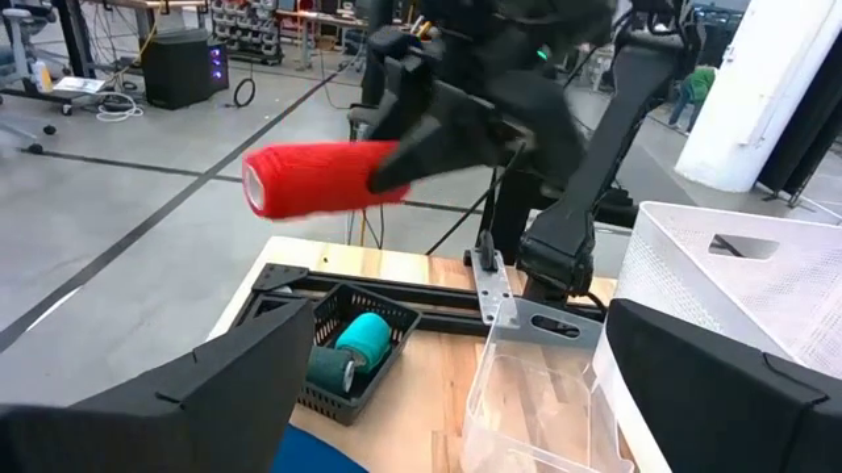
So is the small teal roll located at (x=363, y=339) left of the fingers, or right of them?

left

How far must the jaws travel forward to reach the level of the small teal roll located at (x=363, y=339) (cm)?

29.3

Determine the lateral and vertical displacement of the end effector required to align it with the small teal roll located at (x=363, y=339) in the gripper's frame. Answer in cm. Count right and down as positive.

(-7.6, 19.9)

